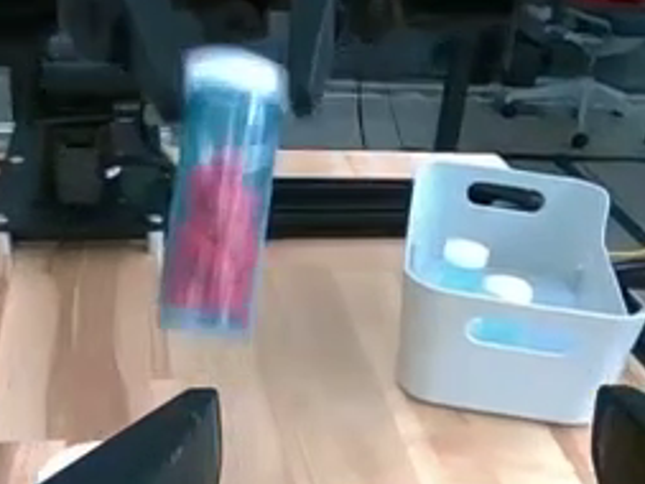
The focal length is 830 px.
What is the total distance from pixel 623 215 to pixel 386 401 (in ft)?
8.677

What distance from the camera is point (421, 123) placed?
3441 millimetres

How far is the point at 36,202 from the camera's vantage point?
23.97 inches

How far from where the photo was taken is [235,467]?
422 mm

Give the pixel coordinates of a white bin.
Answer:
[513, 291]

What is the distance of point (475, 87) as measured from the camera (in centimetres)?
358.5

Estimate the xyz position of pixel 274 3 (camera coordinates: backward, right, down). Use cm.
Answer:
(-24.5, -1.4, -6.9)

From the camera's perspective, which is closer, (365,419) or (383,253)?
(365,419)

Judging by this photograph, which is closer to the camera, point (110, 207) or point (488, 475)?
point (488, 475)

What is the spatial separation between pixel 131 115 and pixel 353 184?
0.657 ft

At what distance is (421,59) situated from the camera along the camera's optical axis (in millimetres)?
3539

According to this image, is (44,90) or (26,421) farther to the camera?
(44,90)

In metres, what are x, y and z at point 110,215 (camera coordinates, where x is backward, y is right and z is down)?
(-0.608, -0.154, -0.019)

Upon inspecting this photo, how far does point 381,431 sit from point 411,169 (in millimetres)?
380

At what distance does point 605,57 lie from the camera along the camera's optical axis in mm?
3574

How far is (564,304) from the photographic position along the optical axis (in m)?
0.591

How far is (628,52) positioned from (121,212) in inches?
133.96

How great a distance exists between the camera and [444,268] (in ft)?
1.710
